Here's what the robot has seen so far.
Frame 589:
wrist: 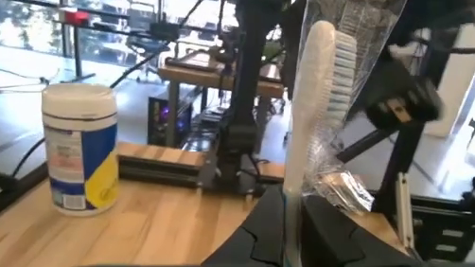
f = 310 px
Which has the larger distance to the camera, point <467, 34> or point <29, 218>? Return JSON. {"value": "point <467, 34>"}
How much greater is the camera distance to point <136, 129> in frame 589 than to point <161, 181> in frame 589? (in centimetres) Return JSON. {"value_cm": 226.7}
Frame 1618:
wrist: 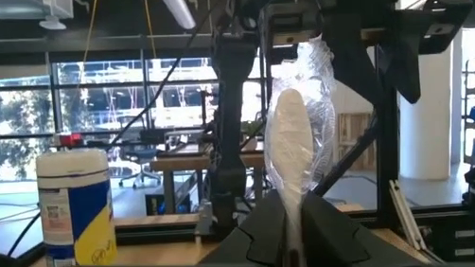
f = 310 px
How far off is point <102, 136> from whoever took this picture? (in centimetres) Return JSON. {"value_cm": 457.3}
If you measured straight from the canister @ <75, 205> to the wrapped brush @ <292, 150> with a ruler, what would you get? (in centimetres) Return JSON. {"value_cm": 50.5}
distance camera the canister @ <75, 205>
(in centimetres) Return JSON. {"value_cm": 50.7}
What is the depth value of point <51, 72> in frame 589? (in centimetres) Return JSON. {"value_cm": 416.8}
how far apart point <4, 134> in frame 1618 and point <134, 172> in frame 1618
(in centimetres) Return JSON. {"value_cm": 198.1}
